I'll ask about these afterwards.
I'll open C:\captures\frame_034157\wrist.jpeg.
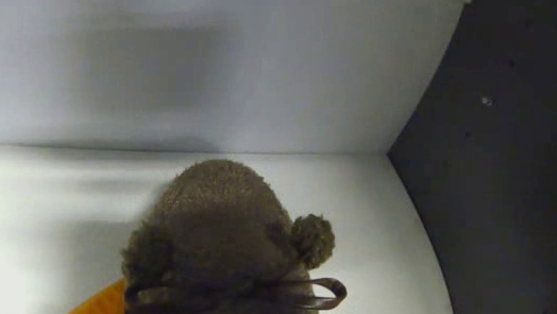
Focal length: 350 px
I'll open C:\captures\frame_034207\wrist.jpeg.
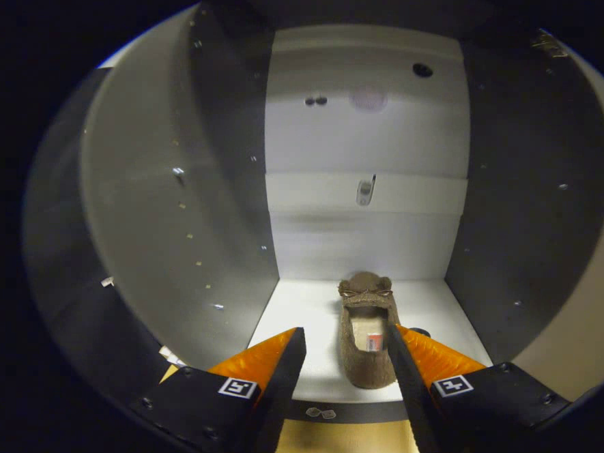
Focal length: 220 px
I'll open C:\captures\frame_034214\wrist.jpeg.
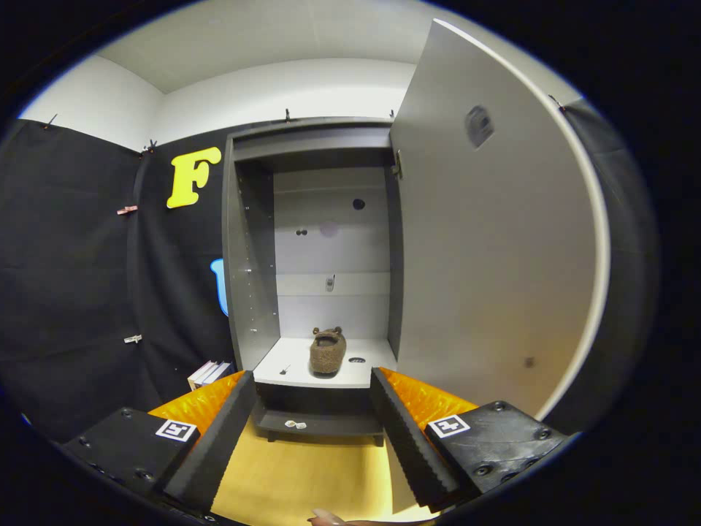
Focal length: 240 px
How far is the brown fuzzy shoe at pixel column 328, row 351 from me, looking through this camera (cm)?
48.5 cm

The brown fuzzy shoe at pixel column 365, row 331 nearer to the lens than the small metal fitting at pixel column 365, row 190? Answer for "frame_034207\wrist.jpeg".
yes

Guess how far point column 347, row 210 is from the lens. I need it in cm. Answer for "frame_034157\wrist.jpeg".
23.5 cm

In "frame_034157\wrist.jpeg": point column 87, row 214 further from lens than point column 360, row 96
no

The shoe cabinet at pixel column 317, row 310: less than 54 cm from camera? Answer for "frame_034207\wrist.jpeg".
yes

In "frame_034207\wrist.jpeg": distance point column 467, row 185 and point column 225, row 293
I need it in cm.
40.2 cm

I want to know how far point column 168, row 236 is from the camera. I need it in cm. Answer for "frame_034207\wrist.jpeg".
15.9 cm

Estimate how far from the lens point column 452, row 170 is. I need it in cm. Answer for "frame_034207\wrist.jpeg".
29.5 cm

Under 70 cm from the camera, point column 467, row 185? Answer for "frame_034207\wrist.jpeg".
yes

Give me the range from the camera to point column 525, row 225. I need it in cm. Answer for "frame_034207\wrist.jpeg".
15.0 cm

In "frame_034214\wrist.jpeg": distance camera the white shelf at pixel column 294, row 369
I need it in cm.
49.4 cm

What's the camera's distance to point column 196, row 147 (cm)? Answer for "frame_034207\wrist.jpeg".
18.5 cm

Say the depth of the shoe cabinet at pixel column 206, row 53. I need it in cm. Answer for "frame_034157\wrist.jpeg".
17.7 cm

